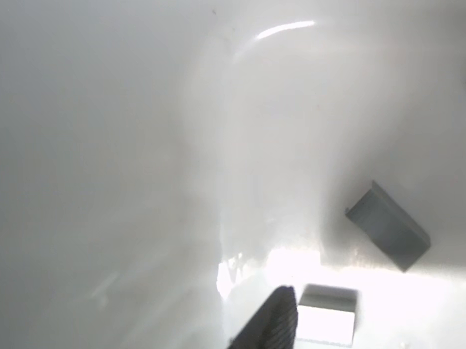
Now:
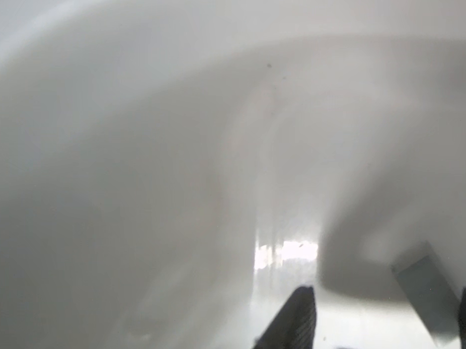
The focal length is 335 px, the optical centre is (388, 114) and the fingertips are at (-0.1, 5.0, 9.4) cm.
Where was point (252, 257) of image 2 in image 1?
[219, 203]
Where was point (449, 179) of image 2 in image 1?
[392, 115]
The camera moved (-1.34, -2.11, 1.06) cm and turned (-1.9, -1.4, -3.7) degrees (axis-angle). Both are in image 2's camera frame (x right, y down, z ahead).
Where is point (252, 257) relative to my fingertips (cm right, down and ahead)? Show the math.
Same point in image 1: (219, 203)
Lens distortion: small
With the camera's turn undone = (219, 203) rotated by (1.9, 1.4, 3.7) degrees = (225, 180)
Disparity in y = 180 - 257 = -77 px
Pixels from centre = 180 - 114 = 66 px
Depth = (focal length × move down - pixels from centre × move ahead) / disparity = (335 × (-2.11) - 66 × 1.06) / (-77) = (-706.85 - 69.96) / (-77) = -776.81 / (-77) = 10.1 cm
Right of the camera ≈ -4.1 cm
Down from the camera ≈ 4.0 cm
From the fingertips = (right, down, depth) - fingertips = (-4.1, 4.0, 10.1) - (-0.1, 5.0, 9.4) = (-4.0, -1.0, 0.7) cm
Between the fingers? maybe
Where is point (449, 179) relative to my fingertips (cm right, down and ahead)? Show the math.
Same point in image 1: (392, 115)
Lens distortion: small
With the camera's turn undone = (392, 115) rotated by (1.9, 1.4, 3.7) degrees = (400, 104)
Disparity in y = 104 - 179 = -75 px
Pixels from centre = 104 - 114 = -10 px
Depth = (focal length × move down - pixels from centre × move ahead) / disparity = (335 × (-2.11) - (-10) × 1.06) / (-75) = (-706.85 - (-10.6)) / (-75) = -696.25 / (-75) = 9.3 cm
Right of the camera = (x - centre x) × depth / focal length = (449 - 388) × 9.3 / 335 = 1.7 cm
Down from the camera = (y - centre y) × depth / focal length = (179 - 114) × 9.3 / 335 = 1.8 cm
From the fingertips = (right, down, depth) - fingertips = (1.7, 1.8, 9.3) - (-0.1, 5.0, 9.4) = (1.8, -3.2, -0.1) cm
Between the fingers? no
